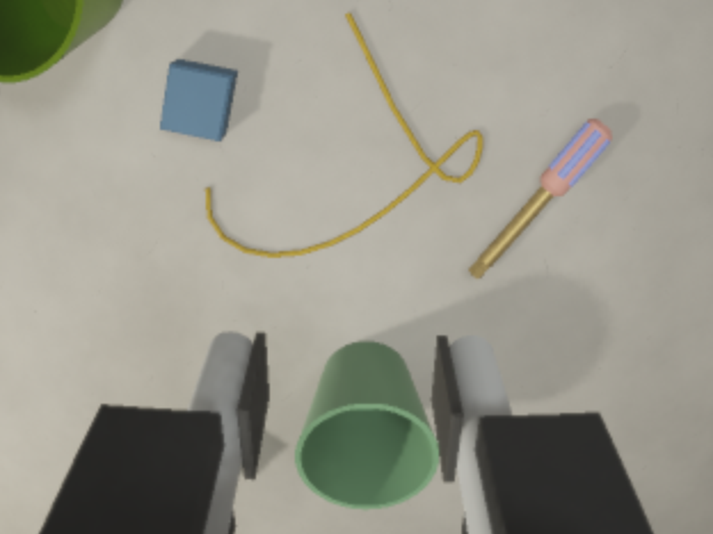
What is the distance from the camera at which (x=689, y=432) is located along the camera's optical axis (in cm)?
43.3

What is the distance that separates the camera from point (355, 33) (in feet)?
1.046

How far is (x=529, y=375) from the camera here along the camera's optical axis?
40.9 centimetres

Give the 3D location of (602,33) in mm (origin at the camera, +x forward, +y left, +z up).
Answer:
(319, -127, 120)

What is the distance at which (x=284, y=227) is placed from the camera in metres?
0.367

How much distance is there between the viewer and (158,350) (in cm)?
40.2

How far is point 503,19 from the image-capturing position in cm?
31.8

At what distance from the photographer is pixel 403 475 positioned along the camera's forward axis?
363mm

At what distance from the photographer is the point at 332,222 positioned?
1.199 ft
